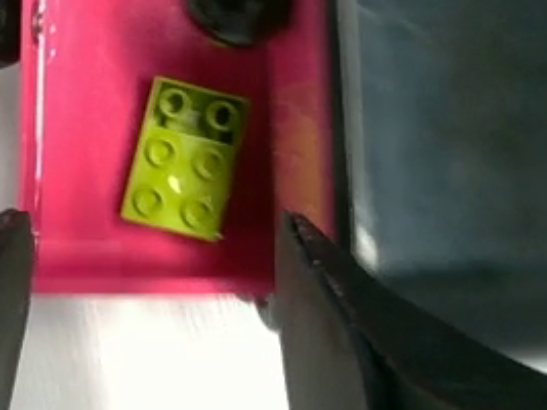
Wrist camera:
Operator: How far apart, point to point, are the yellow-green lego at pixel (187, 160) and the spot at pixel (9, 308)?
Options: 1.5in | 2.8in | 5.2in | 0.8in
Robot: 5.2in
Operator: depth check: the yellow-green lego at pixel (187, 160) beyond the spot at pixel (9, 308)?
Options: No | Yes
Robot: Yes
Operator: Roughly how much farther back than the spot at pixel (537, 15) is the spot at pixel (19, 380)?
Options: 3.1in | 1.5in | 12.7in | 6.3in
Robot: 6.3in
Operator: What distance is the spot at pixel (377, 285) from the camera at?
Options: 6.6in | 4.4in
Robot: 4.4in
